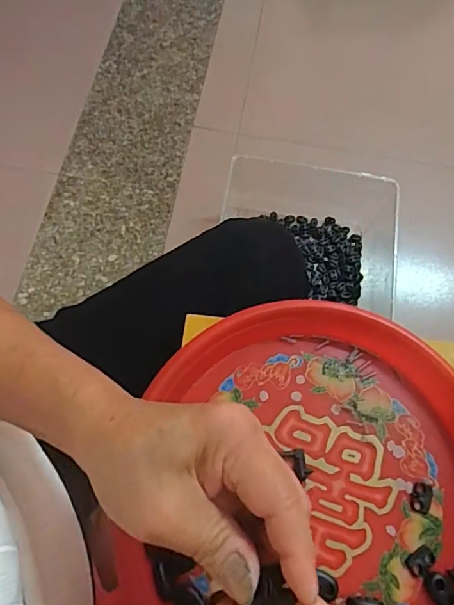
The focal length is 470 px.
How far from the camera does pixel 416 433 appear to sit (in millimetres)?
325

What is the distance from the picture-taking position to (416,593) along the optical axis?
295 millimetres

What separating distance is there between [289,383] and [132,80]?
996 mm

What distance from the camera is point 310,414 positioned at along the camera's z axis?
0.328 m

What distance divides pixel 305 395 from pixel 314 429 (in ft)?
0.076

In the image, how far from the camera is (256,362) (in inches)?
13.41

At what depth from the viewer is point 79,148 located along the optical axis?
1.023 metres

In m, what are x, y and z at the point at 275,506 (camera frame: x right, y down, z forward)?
(0.020, 0.082, 0.198)

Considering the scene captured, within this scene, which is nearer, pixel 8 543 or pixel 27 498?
pixel 8 543

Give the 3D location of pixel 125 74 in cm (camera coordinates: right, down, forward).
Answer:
(-24.3, -54.9, 109.9)

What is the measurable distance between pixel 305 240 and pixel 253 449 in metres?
0.771

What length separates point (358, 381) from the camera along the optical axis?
13.22 inches

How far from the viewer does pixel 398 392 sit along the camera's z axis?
0.334m

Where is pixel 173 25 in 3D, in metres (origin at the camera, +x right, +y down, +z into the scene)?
(-0.140, -0.724, 1.179)

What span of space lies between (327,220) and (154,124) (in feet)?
1.476

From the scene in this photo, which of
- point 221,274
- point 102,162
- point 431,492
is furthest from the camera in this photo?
point 102,162

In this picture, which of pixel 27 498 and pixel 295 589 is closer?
pixel 295 589

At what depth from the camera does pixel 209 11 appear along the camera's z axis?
119.8 centimetres

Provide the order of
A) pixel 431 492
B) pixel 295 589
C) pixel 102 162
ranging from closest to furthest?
pixel 295 589 < pixel 431 492 < pixel 102 162

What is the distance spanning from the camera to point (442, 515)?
30.8cm

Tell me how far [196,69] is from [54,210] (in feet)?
1.625

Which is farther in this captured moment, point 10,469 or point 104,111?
point 104,111

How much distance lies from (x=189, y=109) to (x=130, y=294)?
29.73 inches
